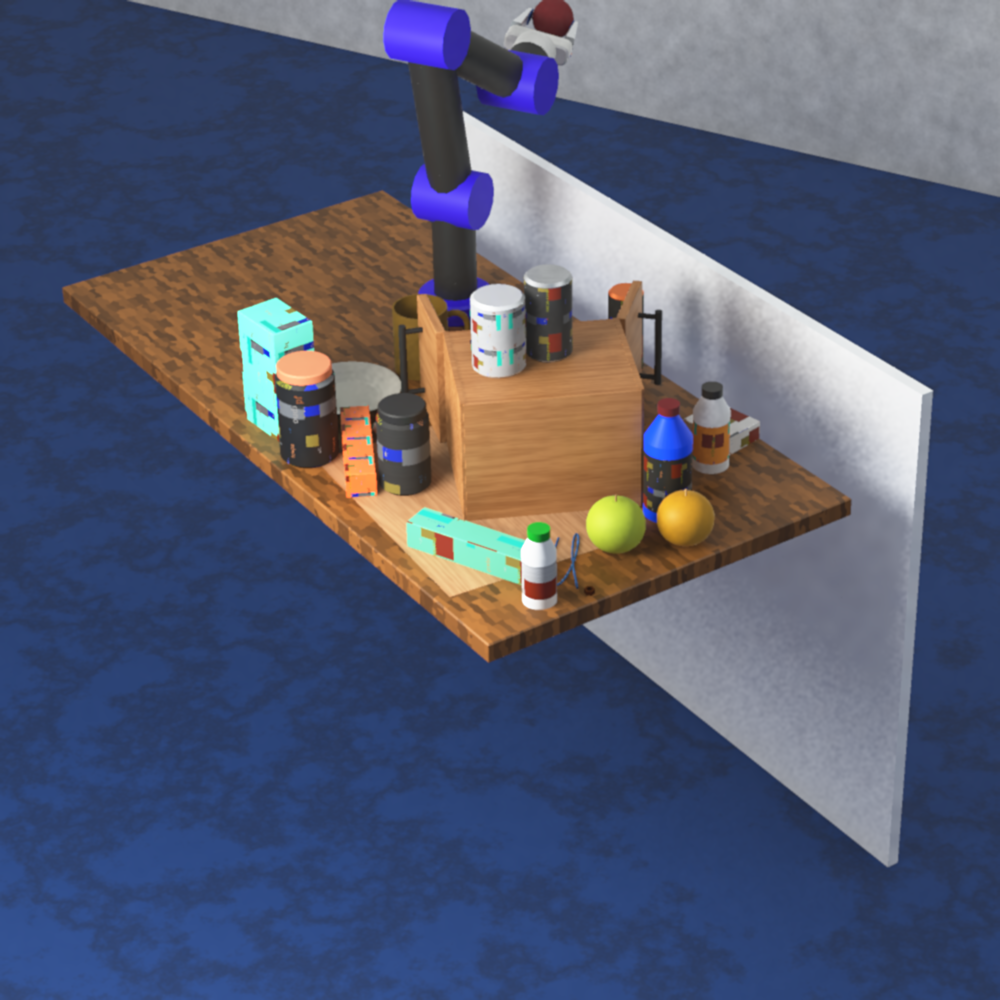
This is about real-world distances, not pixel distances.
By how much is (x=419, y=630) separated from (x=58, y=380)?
3.919 ft

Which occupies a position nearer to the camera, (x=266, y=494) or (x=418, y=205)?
(x=418, y=205)

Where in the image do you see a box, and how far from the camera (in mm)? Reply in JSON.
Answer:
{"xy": [466, 544], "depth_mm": 3584}

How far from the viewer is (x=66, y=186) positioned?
20.649 ft

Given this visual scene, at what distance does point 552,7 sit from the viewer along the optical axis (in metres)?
4.276

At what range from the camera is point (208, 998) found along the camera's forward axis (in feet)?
12.895

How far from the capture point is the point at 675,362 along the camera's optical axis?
4.205m

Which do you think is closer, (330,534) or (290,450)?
(290,450)

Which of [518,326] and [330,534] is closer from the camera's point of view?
[518,326]

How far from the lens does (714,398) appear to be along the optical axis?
3.742 m

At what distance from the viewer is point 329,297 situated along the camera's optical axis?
4.272 metres

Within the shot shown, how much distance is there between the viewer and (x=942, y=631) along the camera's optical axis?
15.367 ft

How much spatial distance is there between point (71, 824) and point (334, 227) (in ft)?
3.518

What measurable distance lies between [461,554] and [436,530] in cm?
4.7

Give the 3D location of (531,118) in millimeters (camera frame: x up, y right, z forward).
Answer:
(932, 77, 6569)

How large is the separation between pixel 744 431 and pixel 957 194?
2.497m

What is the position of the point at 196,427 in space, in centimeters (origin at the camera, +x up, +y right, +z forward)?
(14.4, -60.2, 533.4)

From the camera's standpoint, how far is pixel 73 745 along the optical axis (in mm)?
4456
